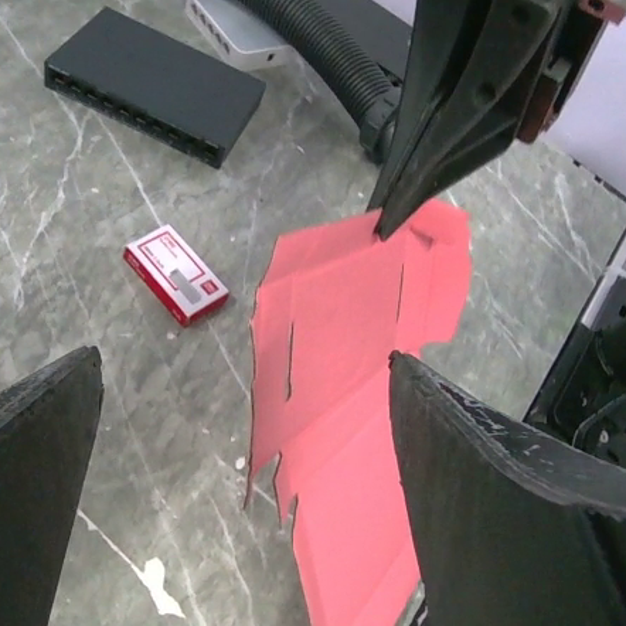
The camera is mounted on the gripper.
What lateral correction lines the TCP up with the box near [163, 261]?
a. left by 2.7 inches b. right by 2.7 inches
a
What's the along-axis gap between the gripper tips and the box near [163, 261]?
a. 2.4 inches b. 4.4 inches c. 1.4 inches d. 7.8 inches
d
